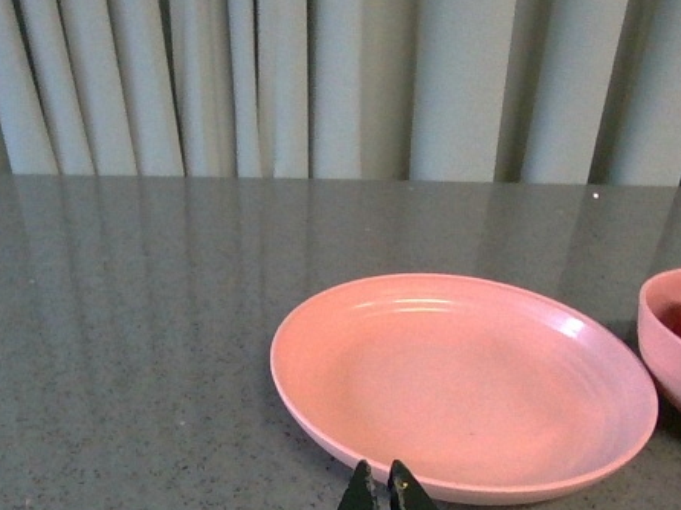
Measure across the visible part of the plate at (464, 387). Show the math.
Real span ≈ 18.1 cm
Opposite edges: (271, 351), (654, 428)
Span in the image = sqrt((654 - 271)^2 + (428 - 351)^2) = 391 px
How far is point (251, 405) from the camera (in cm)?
32.1
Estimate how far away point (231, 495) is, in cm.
26.5
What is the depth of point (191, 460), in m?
0.28
